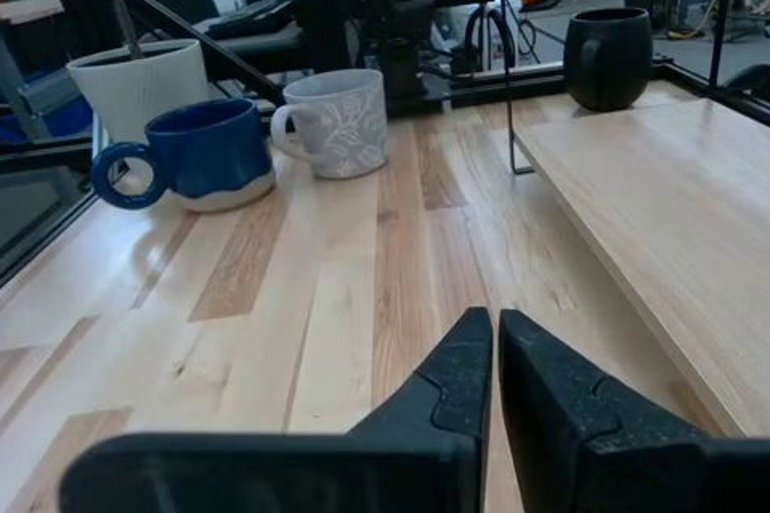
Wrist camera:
> In a horizontally flipped print of this photo, which half, left or right, should you tell a friend to check for the handle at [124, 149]?
right
> Swinging the camera right or left would put the blue mug farther from the centre of view. Which is it?
right
